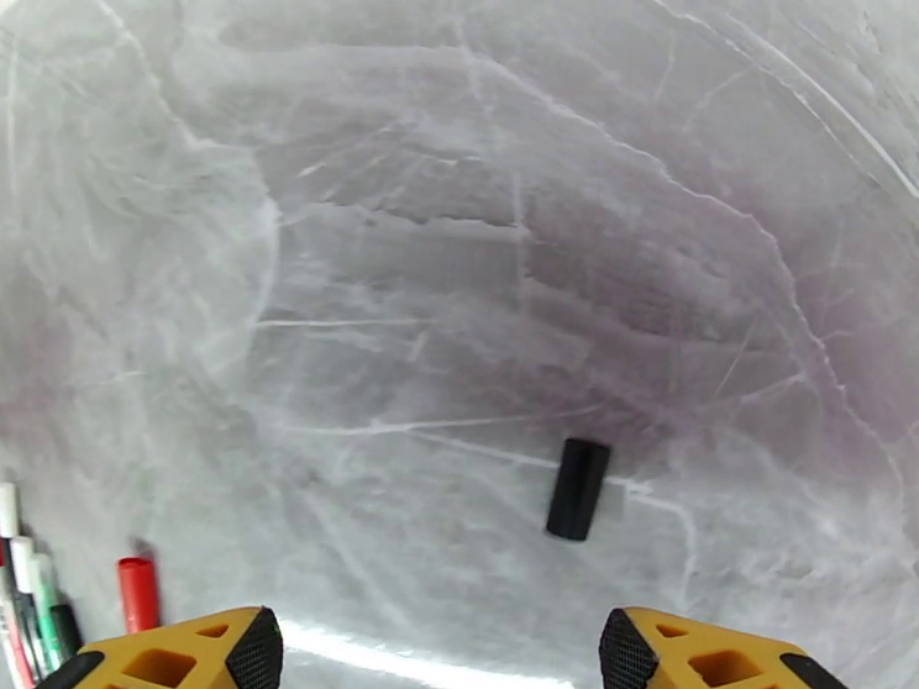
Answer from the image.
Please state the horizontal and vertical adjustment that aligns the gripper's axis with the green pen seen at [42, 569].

22.7 cm left / 10.8 cm down

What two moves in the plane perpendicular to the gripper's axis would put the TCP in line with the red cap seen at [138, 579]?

13.5 cm left / 8.0 cm down

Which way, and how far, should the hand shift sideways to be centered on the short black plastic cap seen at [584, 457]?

4.2 cm right

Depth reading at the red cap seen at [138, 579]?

~18.8 cm

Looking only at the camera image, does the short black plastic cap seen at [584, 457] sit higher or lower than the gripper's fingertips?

higher

